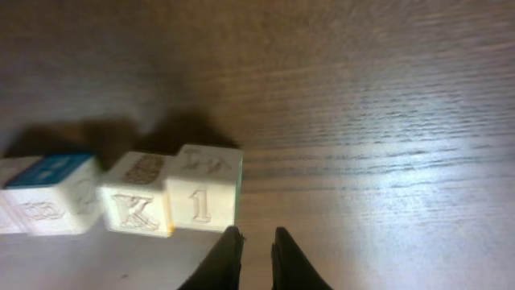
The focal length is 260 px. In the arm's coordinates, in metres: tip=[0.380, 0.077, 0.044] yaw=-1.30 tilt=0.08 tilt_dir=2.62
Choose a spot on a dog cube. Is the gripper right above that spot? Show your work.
Dog cube: pixel (204, 169)
Going straight down, the gripper lands at: (260, 163)
Error right in the image ≈ -0.025 m
Error up in the image ≈ 0.009 m (measured parallel to the ground, though from here the point appears below the landing spot)
Image right, in the arm's axes = (cos(yaw), sin(yaw)) = (cos(-1.30), sin(-1.30)) = (0.267, -0.964)
Image up, in the arm's axes = (-sin(yaw), cos(yaw)) = (0.964, 0.267)
Move = error right · image right + error up · image up = -0.025 · (0.267, -0.964) + 0.009 · (0.964, 0.267) = (0.002, 0.027) m
Target = tip + move = (0.380, 0.077) + (0.002, 0.027) = (0.382, 0.104) m
Distance to move = √(0.002² + 0.027²) = 0.027 m
Lined up (within 0.02 m)? 0.027 ≥ 0.02, so no
